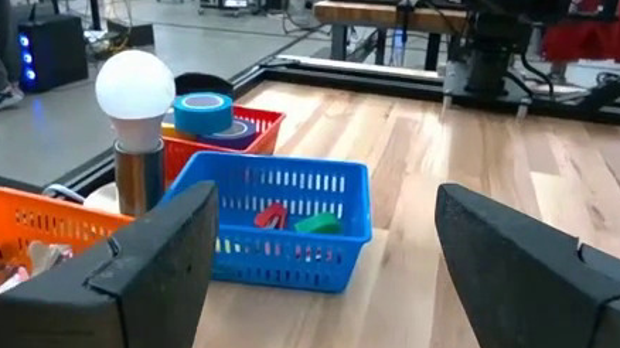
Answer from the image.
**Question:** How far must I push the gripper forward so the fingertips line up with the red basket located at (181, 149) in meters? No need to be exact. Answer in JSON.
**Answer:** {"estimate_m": 0.31}

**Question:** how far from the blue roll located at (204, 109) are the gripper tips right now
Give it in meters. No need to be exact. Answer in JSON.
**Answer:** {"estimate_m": 0.36}

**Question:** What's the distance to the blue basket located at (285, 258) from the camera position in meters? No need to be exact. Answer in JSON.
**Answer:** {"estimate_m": 0.31}

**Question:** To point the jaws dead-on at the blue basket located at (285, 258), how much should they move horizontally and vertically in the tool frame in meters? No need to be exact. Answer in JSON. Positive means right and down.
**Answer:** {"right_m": -0.01, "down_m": 0.13}

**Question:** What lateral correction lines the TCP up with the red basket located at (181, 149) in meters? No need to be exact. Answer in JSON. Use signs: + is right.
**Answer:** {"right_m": -0.11}

